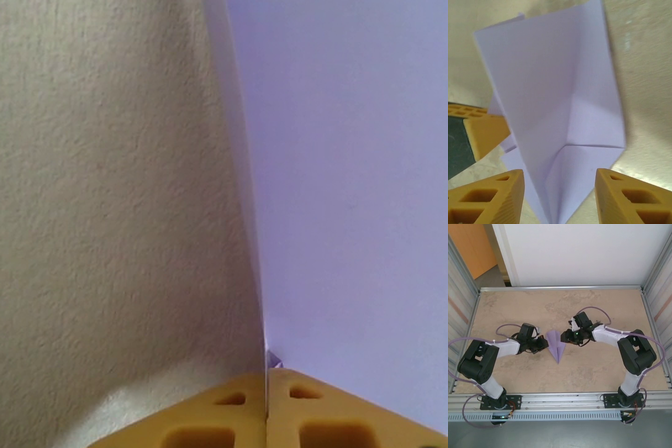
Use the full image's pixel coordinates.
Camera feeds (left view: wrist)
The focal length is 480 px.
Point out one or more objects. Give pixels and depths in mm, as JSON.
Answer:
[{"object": "paper plane", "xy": [426, 171], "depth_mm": 146}]

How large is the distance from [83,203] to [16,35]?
0.094 feet

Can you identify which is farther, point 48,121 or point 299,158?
point 299,158

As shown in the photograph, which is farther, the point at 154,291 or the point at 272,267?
the point at 272,267

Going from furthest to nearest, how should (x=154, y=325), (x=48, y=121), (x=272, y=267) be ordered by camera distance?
(x=272, y=267), (x=154, y=325), (x=48, y=121)

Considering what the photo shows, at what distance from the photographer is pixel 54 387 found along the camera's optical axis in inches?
3.54

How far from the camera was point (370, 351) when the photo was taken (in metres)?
0.15

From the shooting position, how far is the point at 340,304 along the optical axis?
140mm

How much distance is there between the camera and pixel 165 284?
10.1 centimetres

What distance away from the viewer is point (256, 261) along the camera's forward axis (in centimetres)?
12.2

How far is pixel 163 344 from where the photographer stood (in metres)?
0.10

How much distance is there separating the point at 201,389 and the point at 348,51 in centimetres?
9.2

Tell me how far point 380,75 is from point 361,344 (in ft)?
0.27

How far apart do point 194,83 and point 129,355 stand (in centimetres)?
5.6

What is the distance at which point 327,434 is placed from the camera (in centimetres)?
7.1

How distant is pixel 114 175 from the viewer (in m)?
0.09

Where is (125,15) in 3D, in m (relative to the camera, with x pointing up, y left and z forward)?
(0.037, 0.017, 0.085)

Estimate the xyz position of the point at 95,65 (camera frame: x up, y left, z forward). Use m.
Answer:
(0.027, 0.022, 0.084)
